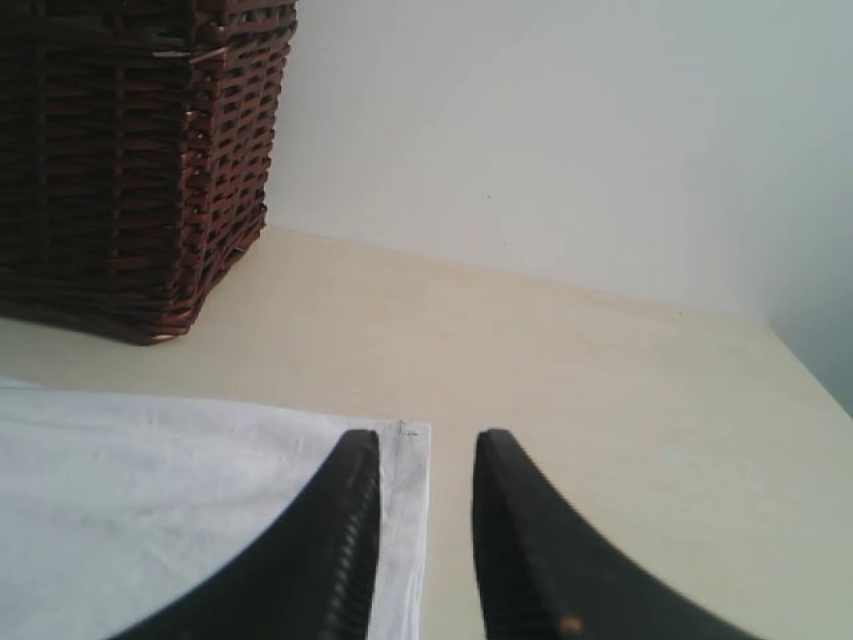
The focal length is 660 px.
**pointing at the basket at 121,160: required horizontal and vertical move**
left: 17.9 centimetres, up: 0.8 centimetres

